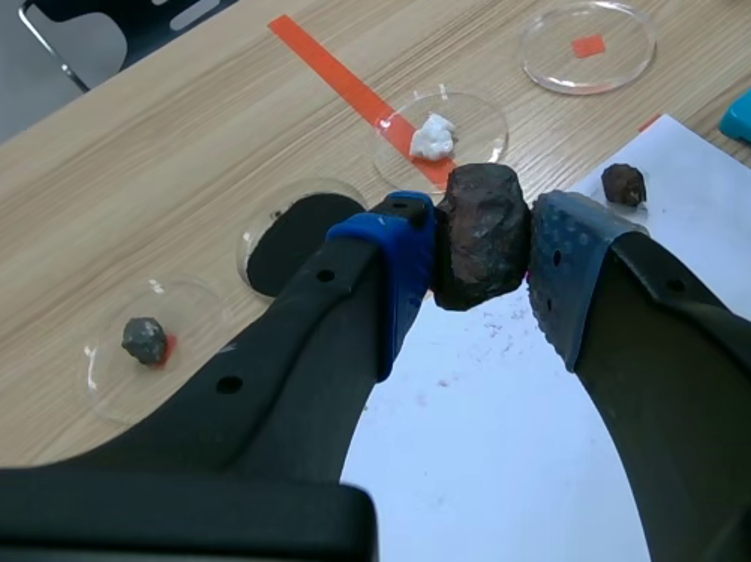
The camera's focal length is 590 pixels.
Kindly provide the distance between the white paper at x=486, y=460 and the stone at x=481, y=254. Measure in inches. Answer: 7.3
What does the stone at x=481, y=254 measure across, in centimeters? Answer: 2.0
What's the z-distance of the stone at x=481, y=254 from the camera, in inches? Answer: 4.9
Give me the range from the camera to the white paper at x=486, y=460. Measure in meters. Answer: 0.273
